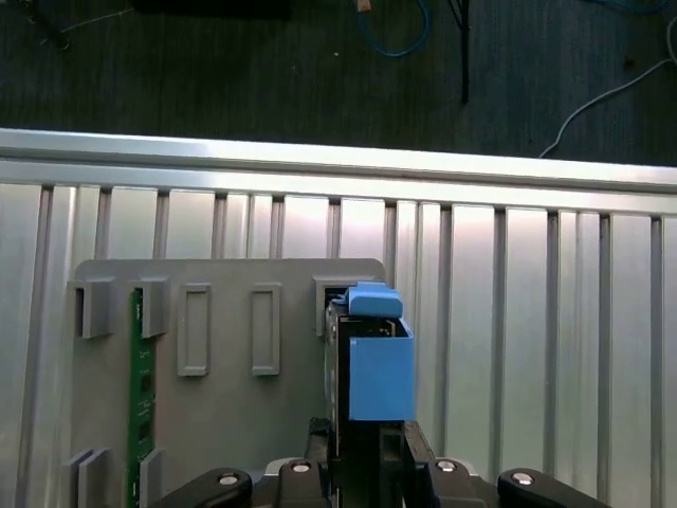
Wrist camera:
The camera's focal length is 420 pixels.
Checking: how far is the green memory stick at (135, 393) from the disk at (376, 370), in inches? Looks like 7.4 in.
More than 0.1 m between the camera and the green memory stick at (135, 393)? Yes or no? Yes
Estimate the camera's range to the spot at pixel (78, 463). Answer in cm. Maybe 25.3 cm.
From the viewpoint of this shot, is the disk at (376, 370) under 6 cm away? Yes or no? No
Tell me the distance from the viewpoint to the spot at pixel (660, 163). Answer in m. Roughly 1.210 m.
